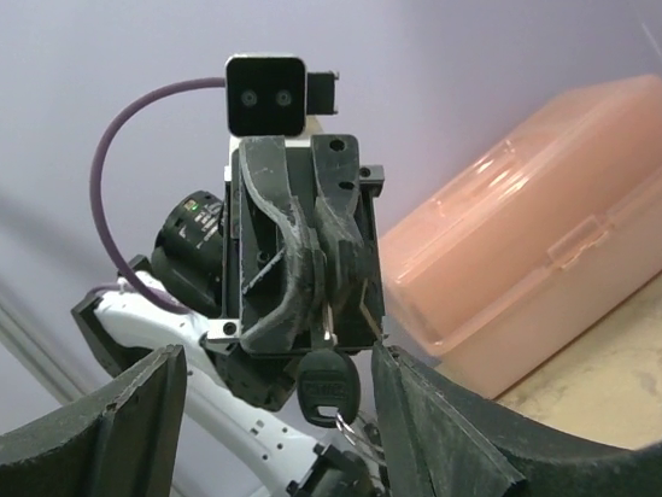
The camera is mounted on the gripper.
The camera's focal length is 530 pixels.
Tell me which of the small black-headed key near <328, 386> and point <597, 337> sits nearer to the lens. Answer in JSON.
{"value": "small black-headed key near <328, 386>"}
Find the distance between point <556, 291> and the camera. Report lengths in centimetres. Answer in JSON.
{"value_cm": 64.2}
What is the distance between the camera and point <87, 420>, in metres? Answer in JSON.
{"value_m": 0.079}
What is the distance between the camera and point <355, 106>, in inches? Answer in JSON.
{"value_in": 30.9}
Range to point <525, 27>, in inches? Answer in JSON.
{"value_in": 32.2}
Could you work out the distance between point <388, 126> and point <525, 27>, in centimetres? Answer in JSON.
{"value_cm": 25.8}
